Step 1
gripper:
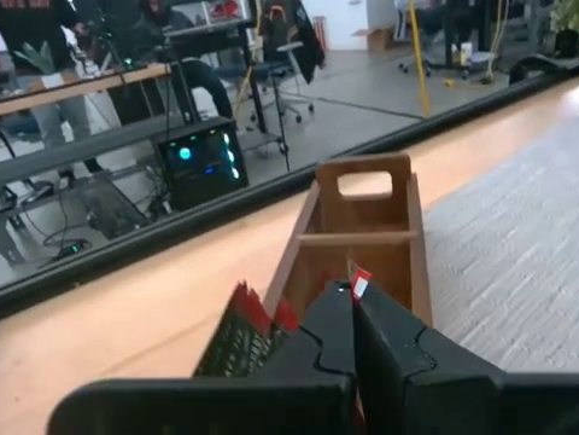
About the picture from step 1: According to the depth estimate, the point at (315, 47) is 3515 mm from the camera.
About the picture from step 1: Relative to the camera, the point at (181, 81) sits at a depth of 2563 mm.
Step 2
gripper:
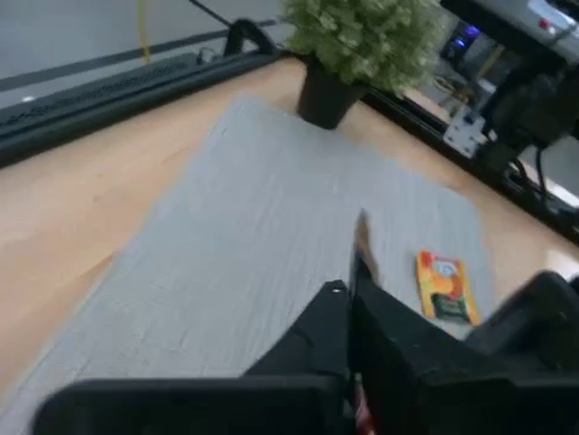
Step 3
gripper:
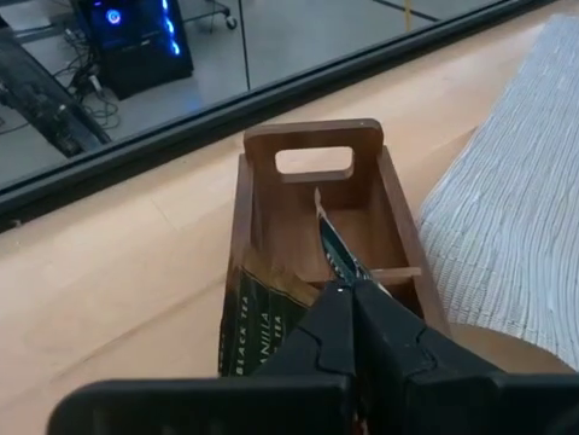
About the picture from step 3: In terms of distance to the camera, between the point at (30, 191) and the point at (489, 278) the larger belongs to the point at (30, 191).
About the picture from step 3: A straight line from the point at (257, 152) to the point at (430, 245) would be 105 mm long.
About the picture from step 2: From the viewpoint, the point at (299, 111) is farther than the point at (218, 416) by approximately 492 mm.
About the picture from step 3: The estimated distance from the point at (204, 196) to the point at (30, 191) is 101 mm.
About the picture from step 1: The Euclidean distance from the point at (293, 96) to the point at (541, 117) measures 4132 mm.
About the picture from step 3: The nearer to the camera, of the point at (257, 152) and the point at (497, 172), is the point at (257, 152).
